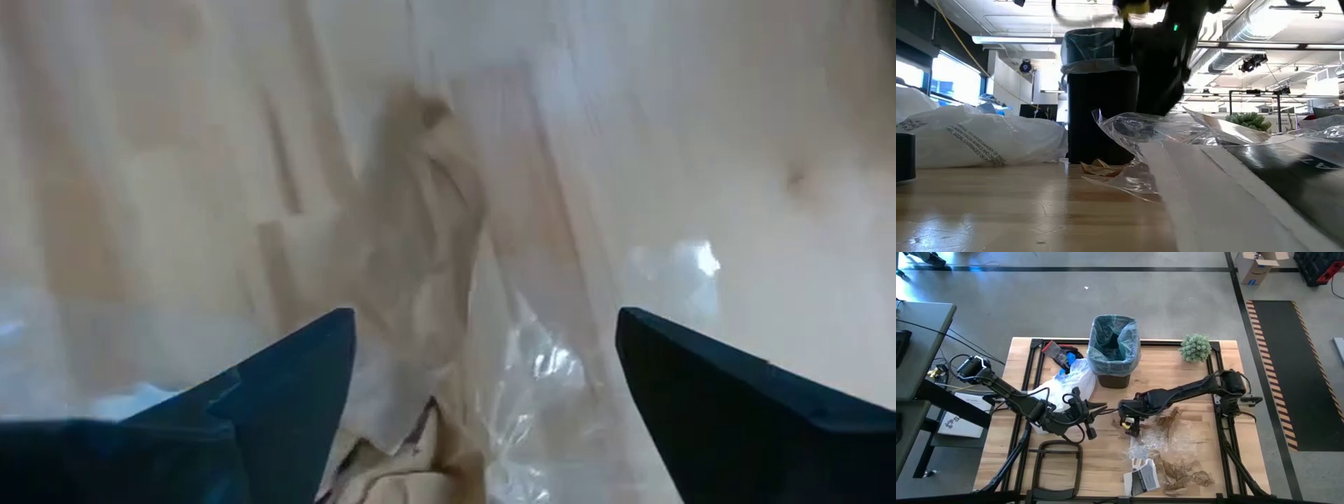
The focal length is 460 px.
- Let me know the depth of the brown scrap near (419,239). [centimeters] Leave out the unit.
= 17
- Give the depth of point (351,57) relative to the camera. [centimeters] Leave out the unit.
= 17
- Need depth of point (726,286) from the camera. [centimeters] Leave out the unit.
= 16
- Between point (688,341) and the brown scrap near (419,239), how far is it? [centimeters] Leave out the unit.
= 10
